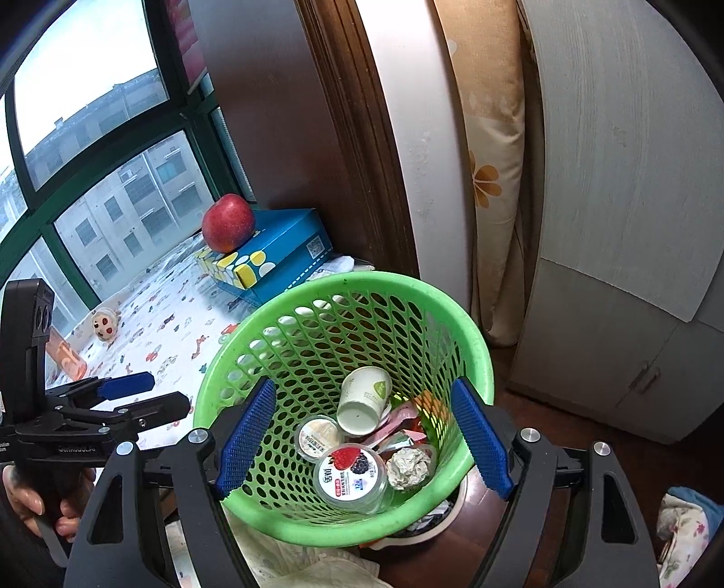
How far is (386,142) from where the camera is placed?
12.93 inches

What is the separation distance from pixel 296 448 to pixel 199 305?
0.341 metres

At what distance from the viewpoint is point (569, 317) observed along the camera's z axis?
0.464 metres

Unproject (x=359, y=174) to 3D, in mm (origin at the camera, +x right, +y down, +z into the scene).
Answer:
(-3, -171, 329)

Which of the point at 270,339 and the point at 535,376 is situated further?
the point at 535,376

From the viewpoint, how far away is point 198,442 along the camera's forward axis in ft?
0.223

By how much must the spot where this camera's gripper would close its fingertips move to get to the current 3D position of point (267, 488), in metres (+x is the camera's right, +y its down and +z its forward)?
(-0.092, 0.138, 0.088)

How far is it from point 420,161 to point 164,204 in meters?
0.848

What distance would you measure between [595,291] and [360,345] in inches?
17.46

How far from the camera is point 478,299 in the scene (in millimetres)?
803

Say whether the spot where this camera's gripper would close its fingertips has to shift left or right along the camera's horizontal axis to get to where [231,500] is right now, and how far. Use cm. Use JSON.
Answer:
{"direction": "left", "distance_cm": 9.7}

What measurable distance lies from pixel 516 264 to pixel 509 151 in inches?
14.37

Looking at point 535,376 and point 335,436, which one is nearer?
point 335,436

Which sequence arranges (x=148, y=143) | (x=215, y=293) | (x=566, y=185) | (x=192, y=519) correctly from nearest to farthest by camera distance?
(x=192, y=519), (x=566, y=185), (x=215, y=293), (x=148, y=143)

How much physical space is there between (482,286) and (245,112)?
0.705 meters

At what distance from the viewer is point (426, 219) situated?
1.684 feet

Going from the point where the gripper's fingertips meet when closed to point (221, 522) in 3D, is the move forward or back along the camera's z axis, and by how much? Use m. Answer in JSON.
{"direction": "back", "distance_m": 0.084}

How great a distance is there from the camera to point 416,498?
0.138 meters

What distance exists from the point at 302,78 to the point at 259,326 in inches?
12.27

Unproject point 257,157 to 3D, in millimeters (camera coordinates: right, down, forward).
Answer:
(-186, -271, 423)

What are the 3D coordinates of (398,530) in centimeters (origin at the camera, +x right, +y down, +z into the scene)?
(2.2, 13.2, 12.6)

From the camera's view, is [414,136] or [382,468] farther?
[414,136]

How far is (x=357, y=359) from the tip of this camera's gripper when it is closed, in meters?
0.261

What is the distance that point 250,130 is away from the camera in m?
0.384

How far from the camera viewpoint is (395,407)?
1.255 ft

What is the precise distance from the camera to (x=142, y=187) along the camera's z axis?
648mm

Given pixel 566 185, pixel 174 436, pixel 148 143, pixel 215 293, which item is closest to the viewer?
pixel 174 436
